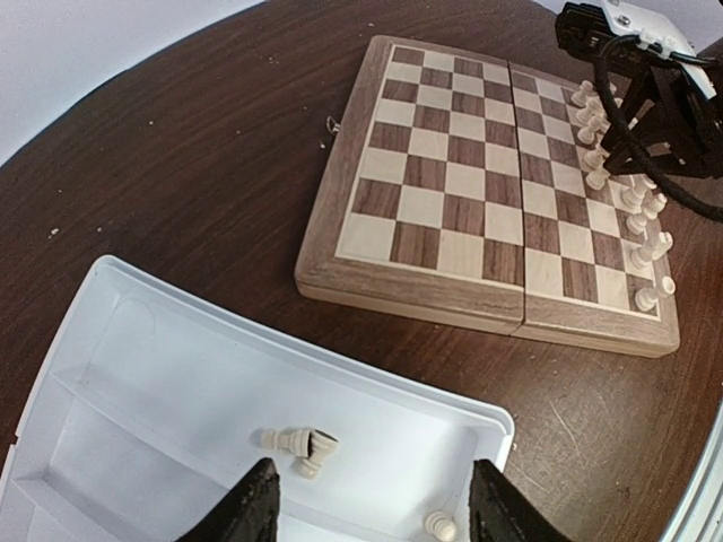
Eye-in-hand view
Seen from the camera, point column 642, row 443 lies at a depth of 21.4 cm.
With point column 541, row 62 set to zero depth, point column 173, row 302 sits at -19.2 cm.
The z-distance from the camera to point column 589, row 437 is 21.6 cm.
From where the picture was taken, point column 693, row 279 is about 27.5 cm away.
